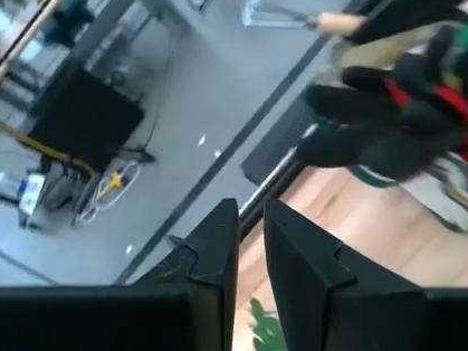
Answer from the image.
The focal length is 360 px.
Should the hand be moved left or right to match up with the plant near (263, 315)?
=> Right, that's it.
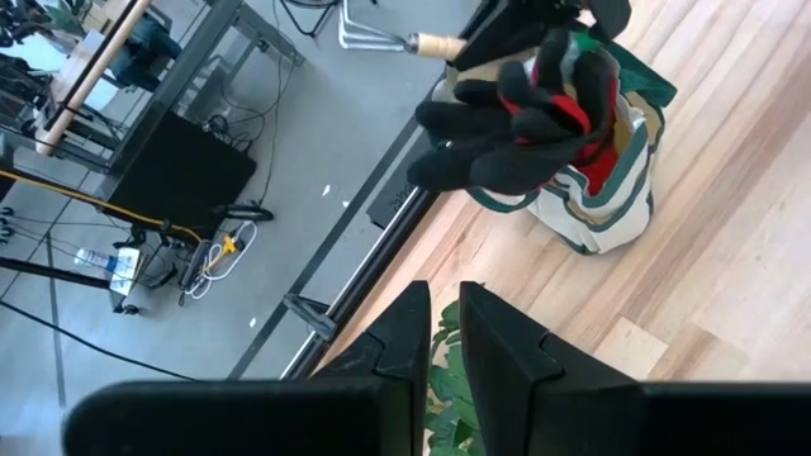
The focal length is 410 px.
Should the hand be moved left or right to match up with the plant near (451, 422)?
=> Right, that's it.
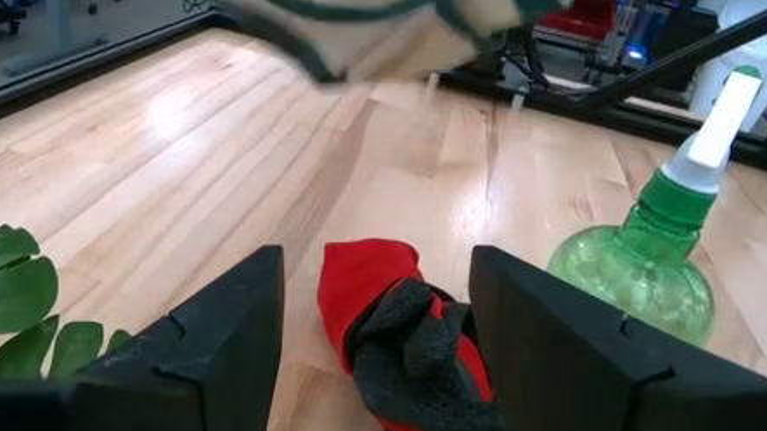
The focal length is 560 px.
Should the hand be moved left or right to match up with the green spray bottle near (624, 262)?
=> Right, that's it.
